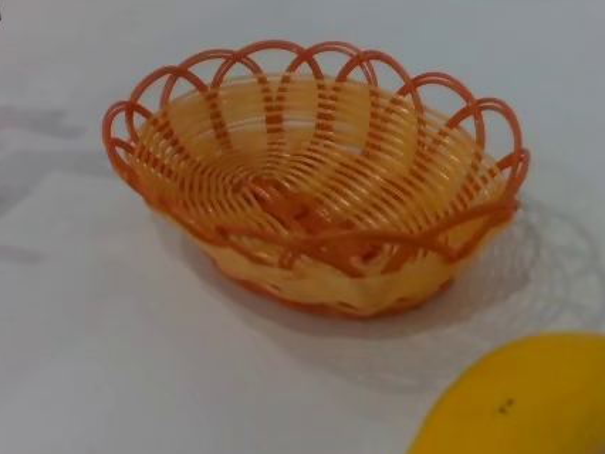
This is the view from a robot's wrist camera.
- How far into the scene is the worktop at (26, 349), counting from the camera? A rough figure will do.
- It's roughly 31 centimeters from the lens.
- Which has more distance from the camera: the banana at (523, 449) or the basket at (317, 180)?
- That would be the basket.
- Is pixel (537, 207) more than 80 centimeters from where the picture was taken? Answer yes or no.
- No
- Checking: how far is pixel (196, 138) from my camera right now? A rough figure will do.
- The depth is 36 centimeters.
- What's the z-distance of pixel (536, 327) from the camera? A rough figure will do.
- I'd say 28 centimeters.
